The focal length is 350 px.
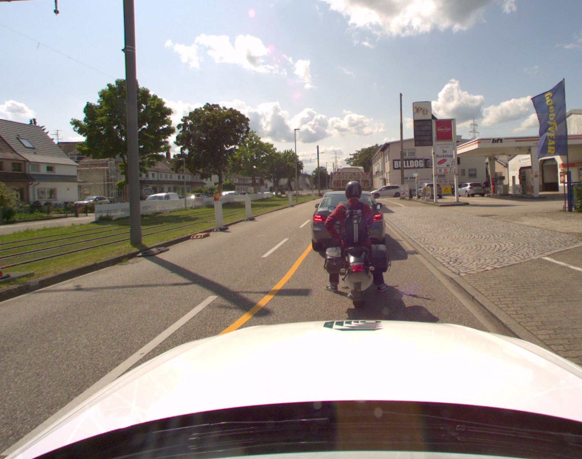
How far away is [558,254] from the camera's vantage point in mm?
6259

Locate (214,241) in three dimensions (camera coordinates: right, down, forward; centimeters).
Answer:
(-235, 33, 1200)

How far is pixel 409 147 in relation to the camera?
4652cm

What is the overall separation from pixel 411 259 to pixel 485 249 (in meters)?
1.80

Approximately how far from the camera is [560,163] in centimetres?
3269

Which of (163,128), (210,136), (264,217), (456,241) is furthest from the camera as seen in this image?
(210,136)

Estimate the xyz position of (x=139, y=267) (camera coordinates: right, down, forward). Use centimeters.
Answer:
(-321, 77, 849)

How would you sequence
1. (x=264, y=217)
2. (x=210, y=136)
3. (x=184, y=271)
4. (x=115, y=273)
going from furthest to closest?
(x=210, y=136)
(x=264, y=217)
(x=115, y=273)
(x=184, y=271)

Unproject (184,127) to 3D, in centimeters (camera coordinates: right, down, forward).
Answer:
(-1210, -1188, 4254)

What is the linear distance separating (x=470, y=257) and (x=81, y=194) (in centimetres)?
5652

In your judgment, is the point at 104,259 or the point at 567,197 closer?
the point at 104,259

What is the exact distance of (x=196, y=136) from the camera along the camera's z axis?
133ft

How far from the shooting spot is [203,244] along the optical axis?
11.6m

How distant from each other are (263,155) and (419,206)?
1783 inches

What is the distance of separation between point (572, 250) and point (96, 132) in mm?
26268

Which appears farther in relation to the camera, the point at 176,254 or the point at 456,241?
the point at 176,254

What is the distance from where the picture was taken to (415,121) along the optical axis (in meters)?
23.7

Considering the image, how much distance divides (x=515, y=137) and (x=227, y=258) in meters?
26.5

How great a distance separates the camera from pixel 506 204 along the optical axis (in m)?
20.5

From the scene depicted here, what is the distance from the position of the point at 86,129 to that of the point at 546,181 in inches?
1765

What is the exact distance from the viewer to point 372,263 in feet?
14.7

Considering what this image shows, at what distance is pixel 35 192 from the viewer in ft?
138
